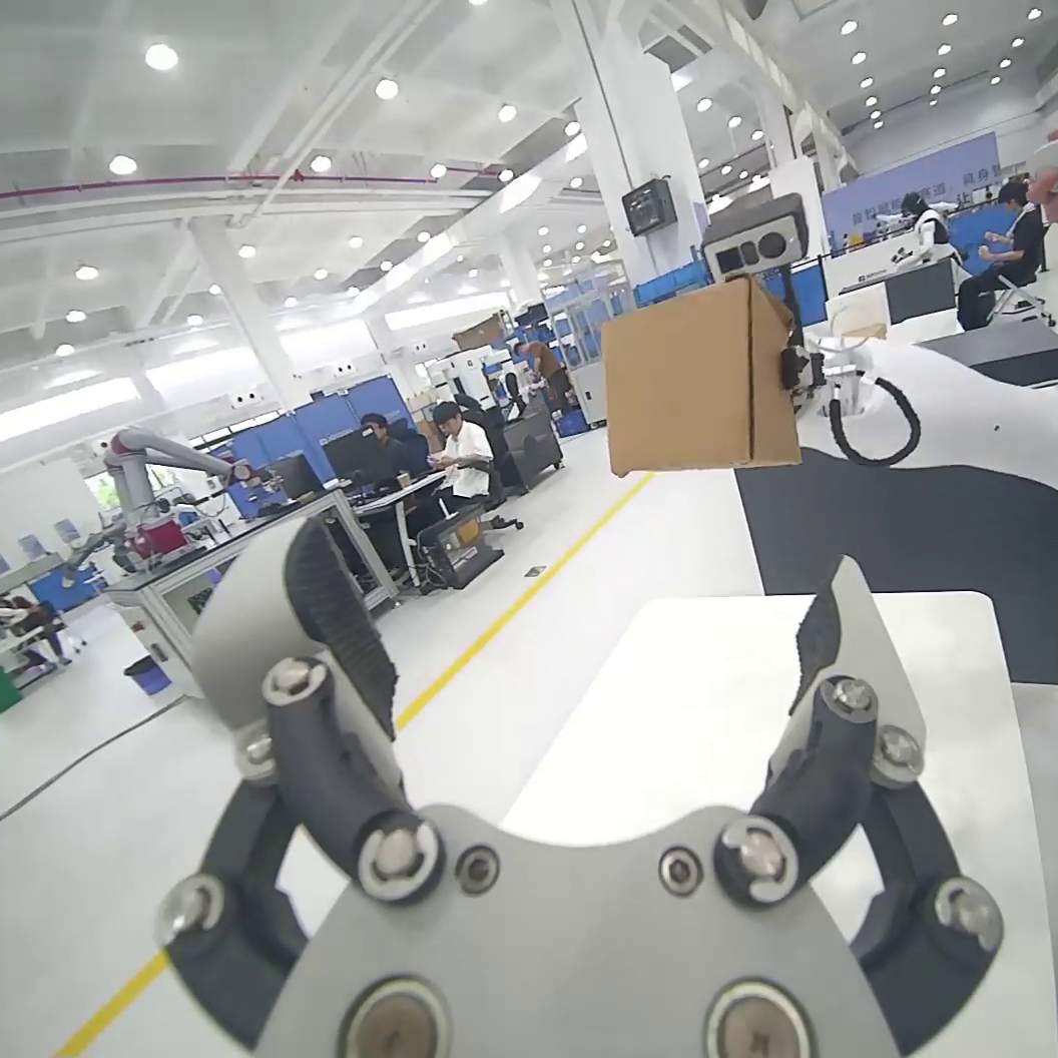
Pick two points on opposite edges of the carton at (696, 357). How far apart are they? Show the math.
Actual size ≈ 8.0 cm
Endpoints: (691, 291), (705, 469)
Apparent size = √((705 − 691)² + (469 − 291)²) = 179 px
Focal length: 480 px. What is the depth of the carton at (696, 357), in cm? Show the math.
Depth = focal length × actual size ÷ apparent size = 480 × 8.0 ÷ 179 = 21.5 cm
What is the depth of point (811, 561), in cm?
139.1
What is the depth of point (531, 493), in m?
4.58
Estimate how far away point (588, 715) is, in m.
0.79
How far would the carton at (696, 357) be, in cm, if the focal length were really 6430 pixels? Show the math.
Depth = focal length × actual size ÷ apparent size = 6430 × 8.0 ÷ 179 = 287.4 cm
